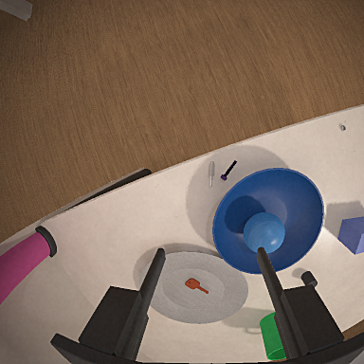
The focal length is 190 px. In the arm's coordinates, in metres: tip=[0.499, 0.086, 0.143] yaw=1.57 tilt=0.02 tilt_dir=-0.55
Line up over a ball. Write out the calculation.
Ball: pixel (263, 232)
Where the gripper would land: (211, 184)
Error right in the image: about 0.074 m
Error up in the image: about -0.056 m
Image right, in the arm's axes = (cos(yaw), sin(yaw)) = (cos(1.57), sin(1.57)) = (0.001, 1.000)
Image up, in the arm's axes = (-sin(yaw), cos(yaw)) = (-1.000, 0.001)
Move = error right * image right + error up * image up = 0.074 * (0.001, 1.000) + (-0.056) * (-1.000, 0.001) = (0.056, 0.074) m
New position = tip + move = (0.499, 0.086) + (0.056, 0.074) = (0.555, 0.160) m
Length of the move = sqrt(0.056^2 + 0.074^2) = 0.093 m
Lined up to begin with (within 0.02 m)? 0.093 >= 0.02, so no
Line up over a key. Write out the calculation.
Key: pixel (194, 284)
Where the gripper would land: (211, 184)
Error right in the image: about -0.035 m
Error up in the image: about -0.213 m
Image right, in the arm's axes = (cos(yaw), sin(yaw)) = (cos(1.57), sin(1.57)) = (0.001, 1.000)
Image up, in the arm's axes = (-sin(yaw), cos(yaw)) = (-1.000, 0.001)
Move = error right * image right + error up * image up = -0.035 * (0.001, 1.000) + (-0.213) * (-1.000, 0.001) = (0.213, -0.035) m
New position = tip + move = (0.499, 0.086) + (0.213, -0.035) = (0.712, 0.051) m
Length of the move = sqrt(0.213^2 + (-0.035)^2) = 0.216 m
Lined up to begin with (within 0.02 m)? 0.216 >= 0.02, so no
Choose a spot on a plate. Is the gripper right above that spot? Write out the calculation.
Plate: pixel (195, 300)
Where the gripper would land: (211, 184)
Error right in the image: about -0.036 m
Error up in the image: about -0.271 m
Image right, in the arm's axes = (cos(yaw), sin(yaw)) = (cos(1.57), sin(1.57)) = (0.001, 1.000)
Image up, in the arm's axes = (-sin(yaw), cos(yaw)) = (-1.000, 0.001)
Move = error right * image right + error up * image up = -0.036 * (0.001, 1.000) + (-0.271) * (-1.000, 0.001) = (0.271, -0.036) m
New position = tip + move = (0.499, 0.086) + (0.271, -0.036) = (0.770, 0.050) m
Length of the move = sqrt(0.271^2 + (-0.036)^2) = 0.273 m
Lined up (within 0.02 m)? 0.273 >= 0.02, so no
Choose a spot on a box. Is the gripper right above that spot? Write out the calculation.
Box: pixel (361, 234)
Where the gripper would land: (211, 184)
Error right in the image: about 0.275 m
Error up in the image: about -0.082 m
Image right, in the arm's axes = (cos(yaw), sin(yaw)) = (cos(1.57), sin(1.57)) = (0.001, 1.000)
Image up, in the arm's axes = (-sin(yaw), cos(yaw)) = (-1.000, 0.001)
Move = error right * image right + error up * image up = 0.275 * (0.001, 1.000) + (-0.082) * (-1.000, 0.001) = (0.082, 0.275) m
New position = tip + move = (0.499, 0.086) + (0.082, 0.275) = (0.581, 0.361) m
Length of the move = sqrt(0.082^2 + 0.275^2) = 0.287 m
Lined up (within 0.02 m)? 0.287 >= 0.02, so no
